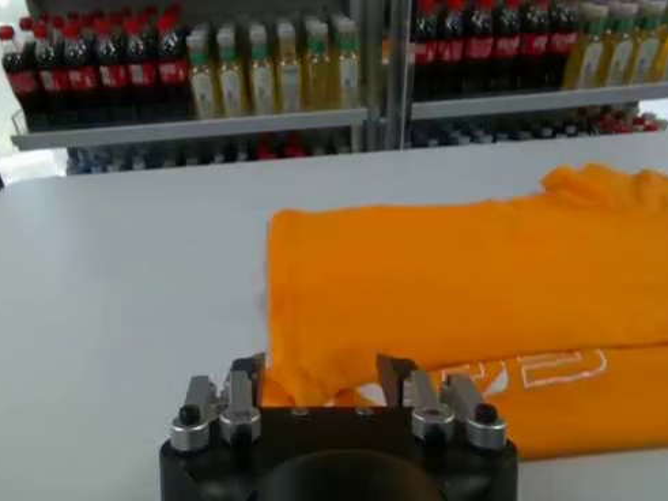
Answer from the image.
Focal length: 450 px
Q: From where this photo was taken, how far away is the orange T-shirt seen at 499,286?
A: The orange T-shirt seen at 499,286 sits about 15.4 in away.
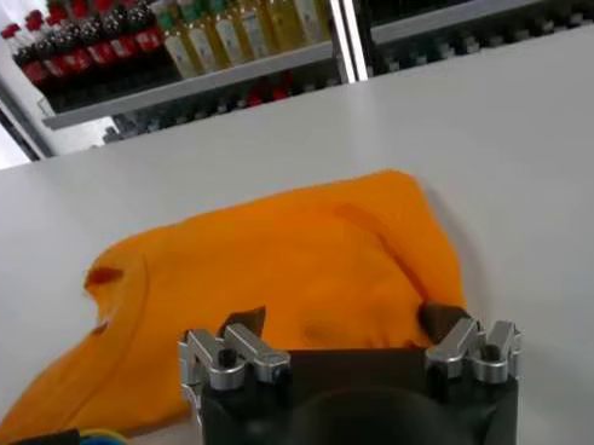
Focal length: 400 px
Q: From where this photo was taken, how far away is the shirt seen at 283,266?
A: The shirt seen at 283,266 sits about 11.9 in away.
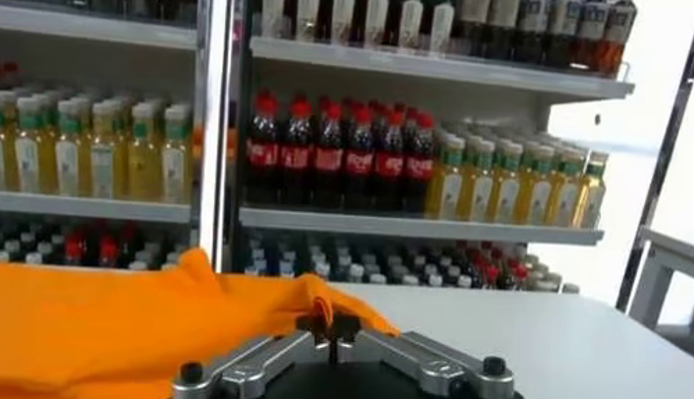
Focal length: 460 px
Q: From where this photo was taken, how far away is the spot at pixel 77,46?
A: The spot at pixel 77,46 sits about 45.8 in away.
